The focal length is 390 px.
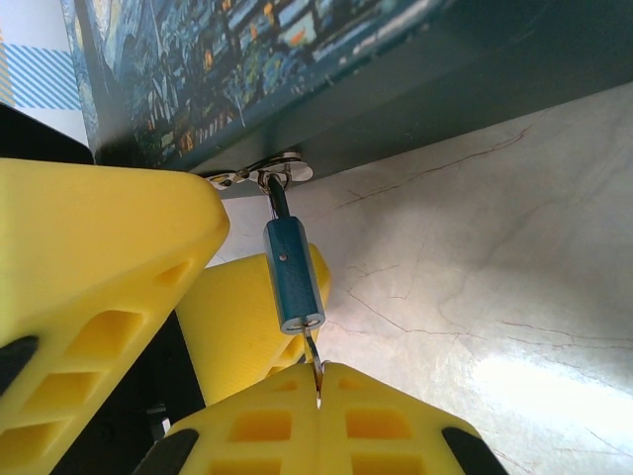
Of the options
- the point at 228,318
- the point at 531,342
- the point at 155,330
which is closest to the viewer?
the point at 155,330

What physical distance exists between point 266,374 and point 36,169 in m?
0.083

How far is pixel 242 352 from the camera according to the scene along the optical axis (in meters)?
0.121

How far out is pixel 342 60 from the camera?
0.159ft

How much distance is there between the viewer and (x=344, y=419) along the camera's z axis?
0.223ft

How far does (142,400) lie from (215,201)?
0.089m

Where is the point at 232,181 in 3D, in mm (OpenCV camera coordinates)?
(-21, -15, 104)

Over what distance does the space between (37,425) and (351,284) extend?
112 mm

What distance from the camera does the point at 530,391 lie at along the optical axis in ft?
0.350

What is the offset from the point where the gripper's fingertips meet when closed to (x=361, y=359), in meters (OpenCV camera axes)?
(0.019, 0.015, 0.067)

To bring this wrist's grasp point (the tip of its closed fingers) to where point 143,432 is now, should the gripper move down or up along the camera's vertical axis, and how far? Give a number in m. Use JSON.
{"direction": "down", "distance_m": 0.026}

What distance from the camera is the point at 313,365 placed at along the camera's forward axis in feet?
0.289

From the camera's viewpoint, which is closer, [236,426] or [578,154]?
[236,426]

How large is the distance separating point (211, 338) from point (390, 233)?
0.071 m

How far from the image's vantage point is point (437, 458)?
2.20 inches

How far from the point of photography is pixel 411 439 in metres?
0.061

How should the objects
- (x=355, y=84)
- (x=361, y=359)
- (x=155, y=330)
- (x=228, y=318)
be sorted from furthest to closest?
(x=361, y=359), (x=228, y=318), (x=155, y=330), (x=355, y=84)

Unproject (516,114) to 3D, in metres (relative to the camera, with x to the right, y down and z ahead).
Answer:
(0.049, -0.030, 0.093)

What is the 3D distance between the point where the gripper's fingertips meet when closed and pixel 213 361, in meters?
0.046

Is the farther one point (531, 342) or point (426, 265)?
point (426, 265)

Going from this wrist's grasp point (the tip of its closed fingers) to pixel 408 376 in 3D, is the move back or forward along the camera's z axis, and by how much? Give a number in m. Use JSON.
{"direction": "forward", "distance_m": 0.048}

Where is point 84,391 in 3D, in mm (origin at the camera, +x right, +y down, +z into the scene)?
(-40, 27, 67)

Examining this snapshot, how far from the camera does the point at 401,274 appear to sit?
0.448 ft

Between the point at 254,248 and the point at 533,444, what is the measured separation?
5.97 inches

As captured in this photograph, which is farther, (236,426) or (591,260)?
(591,260)

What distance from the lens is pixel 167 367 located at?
13.0 cm

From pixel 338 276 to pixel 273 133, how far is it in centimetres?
10.5
